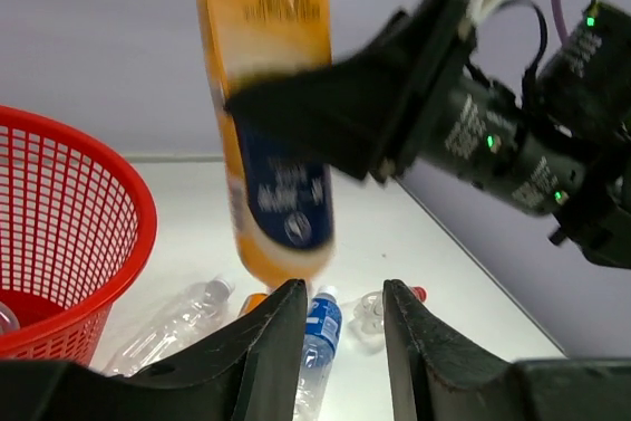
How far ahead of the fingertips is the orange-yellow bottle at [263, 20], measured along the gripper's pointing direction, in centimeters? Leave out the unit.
12.5
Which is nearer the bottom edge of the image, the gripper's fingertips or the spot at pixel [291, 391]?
the spot at pixel [291, 391]
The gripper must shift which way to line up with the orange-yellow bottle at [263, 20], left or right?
left
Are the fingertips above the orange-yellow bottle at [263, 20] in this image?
no
